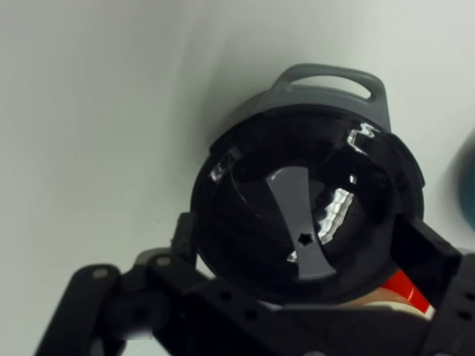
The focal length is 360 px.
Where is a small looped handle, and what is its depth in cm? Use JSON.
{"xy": [286, 94], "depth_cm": 16.1}
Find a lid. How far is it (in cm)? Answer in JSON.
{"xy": [310, 178], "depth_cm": 16.7}
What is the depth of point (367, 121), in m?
0.16
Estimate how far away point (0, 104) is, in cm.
26.2
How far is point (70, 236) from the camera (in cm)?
30.6
